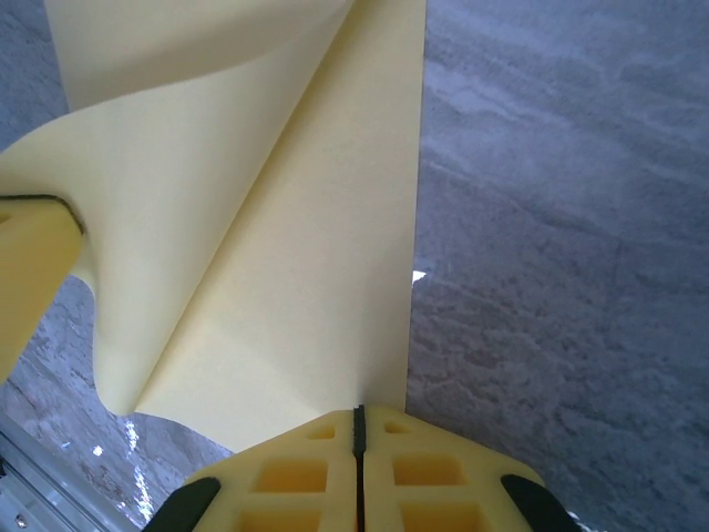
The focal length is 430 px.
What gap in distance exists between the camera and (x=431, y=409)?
0.278 ft

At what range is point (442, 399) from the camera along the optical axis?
0.082 m

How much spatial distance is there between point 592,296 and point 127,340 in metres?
0.106

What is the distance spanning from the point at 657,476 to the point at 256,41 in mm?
97

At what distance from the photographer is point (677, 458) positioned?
0.210ft

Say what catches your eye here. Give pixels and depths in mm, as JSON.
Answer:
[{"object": "paper", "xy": [277, 277], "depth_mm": 94}]

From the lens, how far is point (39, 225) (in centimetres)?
8.8

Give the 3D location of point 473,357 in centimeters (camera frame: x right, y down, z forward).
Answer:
(2.1, 1.6, 7.6)

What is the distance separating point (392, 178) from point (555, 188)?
2.5 centimetres

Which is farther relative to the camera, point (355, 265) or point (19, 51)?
point (19, 51)

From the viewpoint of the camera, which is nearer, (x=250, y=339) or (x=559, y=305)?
(x=559, y=305)

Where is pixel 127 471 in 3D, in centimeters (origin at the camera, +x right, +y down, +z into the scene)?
(-9.3, 8.4, 17.5)

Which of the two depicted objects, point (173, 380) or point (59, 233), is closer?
point (59, 233)

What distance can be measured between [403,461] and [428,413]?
1.7 cm

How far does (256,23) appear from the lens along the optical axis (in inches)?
2.98

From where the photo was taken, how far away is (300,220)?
0.281 ft

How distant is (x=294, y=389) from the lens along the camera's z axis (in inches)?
4.08

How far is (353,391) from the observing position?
9.4 cm
